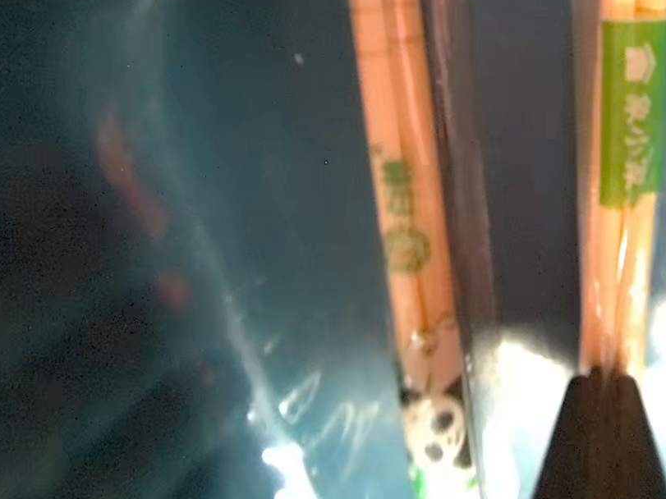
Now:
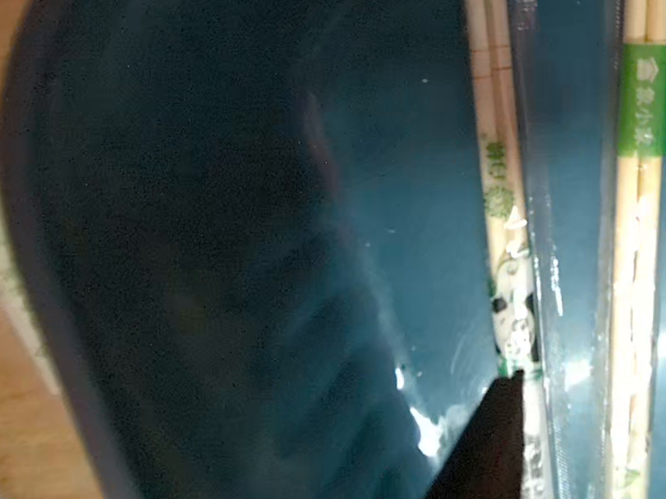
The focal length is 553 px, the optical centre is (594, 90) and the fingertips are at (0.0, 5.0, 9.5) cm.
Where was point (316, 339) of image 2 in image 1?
[143, 441]
